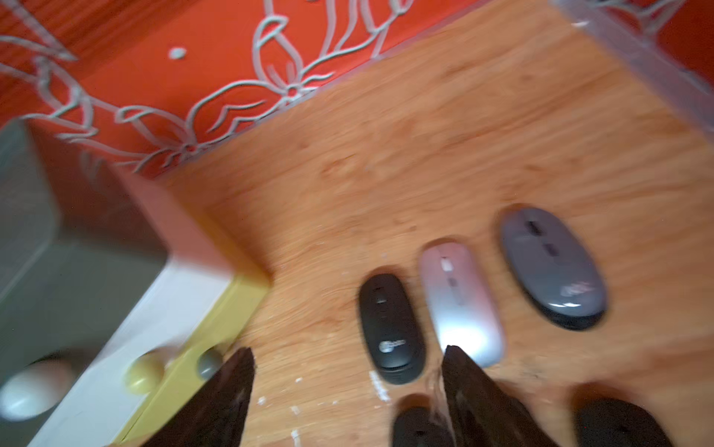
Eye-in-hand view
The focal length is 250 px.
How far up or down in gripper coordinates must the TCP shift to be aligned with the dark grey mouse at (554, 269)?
The gripper should go 0.047 metres down.
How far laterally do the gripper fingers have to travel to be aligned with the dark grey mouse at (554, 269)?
Probably 0.178 metres right.
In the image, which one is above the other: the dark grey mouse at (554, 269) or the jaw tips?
In the image, the dark grey mouse at (554, 269) is above the jaw tips.
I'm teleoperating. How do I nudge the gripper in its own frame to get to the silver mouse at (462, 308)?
Move 0.105 metres right, 0.089 metres down and 0.116 metres forward.
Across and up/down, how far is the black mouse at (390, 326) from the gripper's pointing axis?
In the gripper's frame, pointing the fingers straight at the black mouse at (390, 326) calls for a shift of 0.038 metres right and 0.111 metres down.
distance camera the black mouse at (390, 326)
Maybe 0.247 metres.
